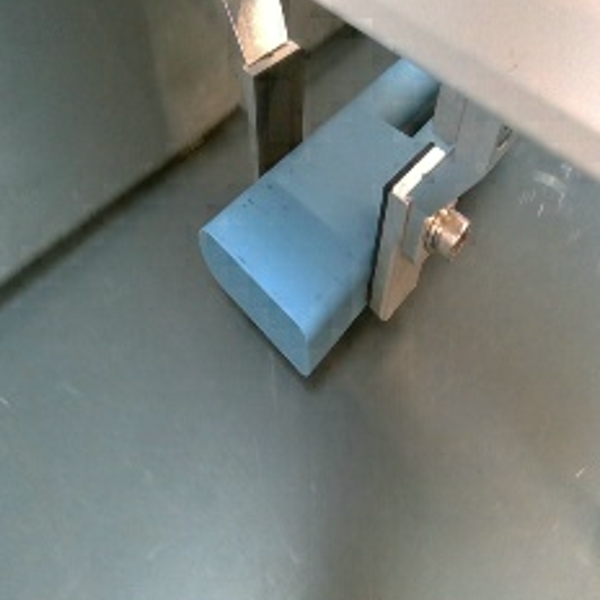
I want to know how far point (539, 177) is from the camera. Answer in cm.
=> I'd estimate 18.2 centimeters.
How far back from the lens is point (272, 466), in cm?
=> Around 12.4 centimeters.
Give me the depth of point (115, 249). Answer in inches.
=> Looks like 6.7 inches.
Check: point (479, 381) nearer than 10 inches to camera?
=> yes
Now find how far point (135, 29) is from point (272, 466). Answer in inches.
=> The distance is about 6.0 inches.
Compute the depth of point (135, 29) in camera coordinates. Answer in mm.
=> Looks like 178 millimeters.
